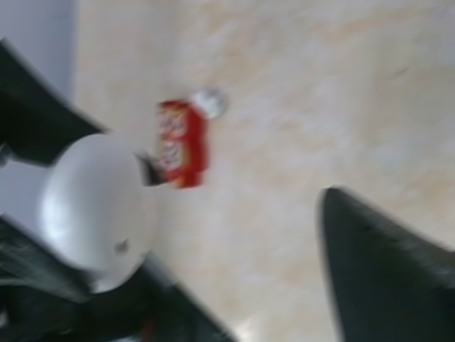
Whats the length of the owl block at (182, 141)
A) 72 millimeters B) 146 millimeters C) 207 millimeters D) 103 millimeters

A)

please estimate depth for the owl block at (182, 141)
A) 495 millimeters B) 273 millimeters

A)

